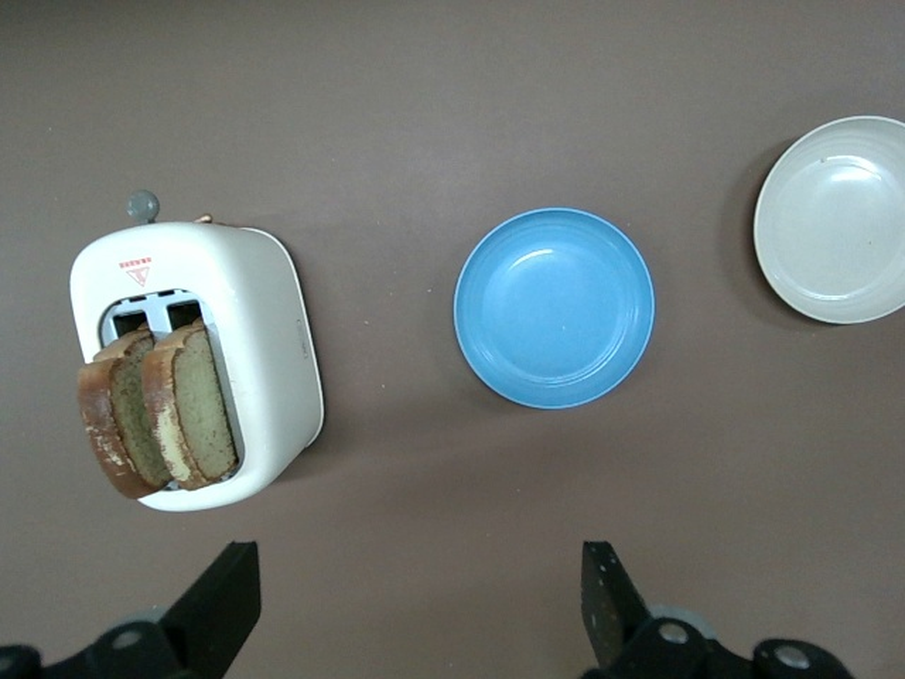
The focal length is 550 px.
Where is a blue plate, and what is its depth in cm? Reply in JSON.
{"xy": [555, 290], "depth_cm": 55.7}
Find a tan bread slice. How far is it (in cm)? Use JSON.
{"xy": [111, 399], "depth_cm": 34.5}
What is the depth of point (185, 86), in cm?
53.4
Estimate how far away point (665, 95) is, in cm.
53.7
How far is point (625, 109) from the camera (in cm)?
53.9
